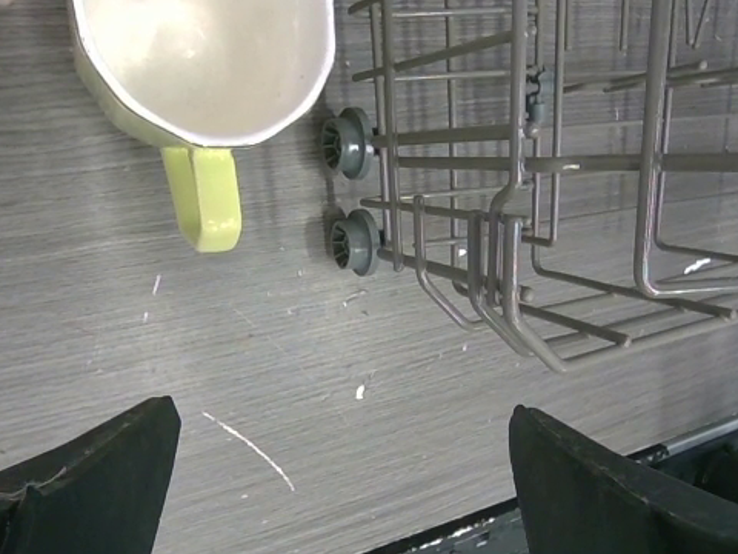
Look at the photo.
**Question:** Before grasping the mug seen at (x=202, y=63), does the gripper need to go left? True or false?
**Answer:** true

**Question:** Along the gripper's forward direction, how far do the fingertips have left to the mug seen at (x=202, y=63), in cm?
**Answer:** 19.5 cm

